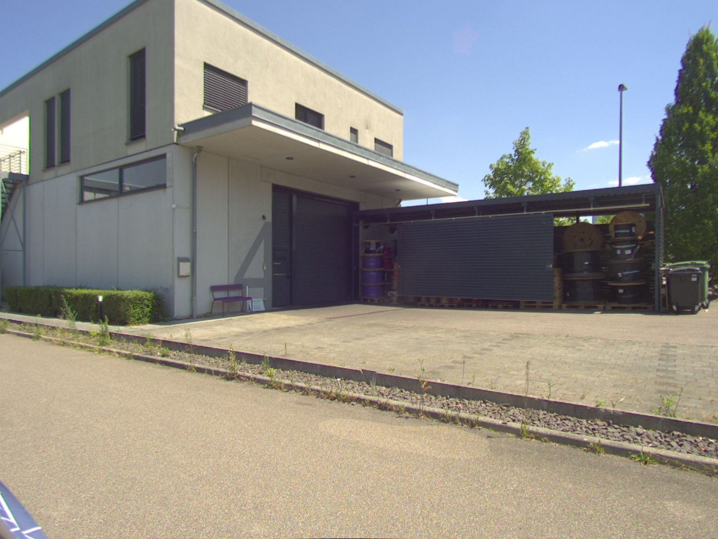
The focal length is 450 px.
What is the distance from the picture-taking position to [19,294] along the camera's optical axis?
15.1 m

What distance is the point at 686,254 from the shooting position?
51.1 feet

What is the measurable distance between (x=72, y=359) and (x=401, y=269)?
11691 mm

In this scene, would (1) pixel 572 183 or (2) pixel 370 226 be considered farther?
(1) pixel 572 183

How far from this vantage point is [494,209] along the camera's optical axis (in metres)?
16.3

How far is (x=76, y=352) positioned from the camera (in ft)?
29.5

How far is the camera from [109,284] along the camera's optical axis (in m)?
14.1

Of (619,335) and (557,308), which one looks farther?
(557,308)

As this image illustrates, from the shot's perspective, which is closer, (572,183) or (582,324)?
(582,324)

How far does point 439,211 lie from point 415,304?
366 centimetres

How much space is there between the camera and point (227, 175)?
44.5ft

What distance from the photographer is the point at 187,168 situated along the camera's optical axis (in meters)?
12.4

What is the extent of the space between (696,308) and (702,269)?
113 centimetres

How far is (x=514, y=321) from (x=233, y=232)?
27.8 feet

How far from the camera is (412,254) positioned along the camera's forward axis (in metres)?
16.9

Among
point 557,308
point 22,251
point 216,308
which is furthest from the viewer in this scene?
point 22,251

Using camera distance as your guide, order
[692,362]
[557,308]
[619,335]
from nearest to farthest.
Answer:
[692,362] < [619,335] < [557,308]

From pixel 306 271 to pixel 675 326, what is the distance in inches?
454

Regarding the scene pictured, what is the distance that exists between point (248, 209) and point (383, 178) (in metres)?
5.28

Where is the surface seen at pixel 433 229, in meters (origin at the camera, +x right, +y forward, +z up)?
(2.73, 16.44, 1.43)

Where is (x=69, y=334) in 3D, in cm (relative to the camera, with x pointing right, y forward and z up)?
(-686, 1048, -149)

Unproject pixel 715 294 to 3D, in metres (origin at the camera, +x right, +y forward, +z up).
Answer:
(12.64, 16.12, -0.85)

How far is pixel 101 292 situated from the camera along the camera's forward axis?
12.4 meters
